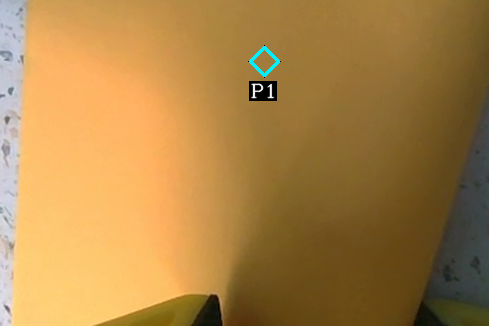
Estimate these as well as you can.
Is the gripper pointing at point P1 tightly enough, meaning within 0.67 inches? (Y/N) N
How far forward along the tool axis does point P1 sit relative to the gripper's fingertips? about 0.6 inches
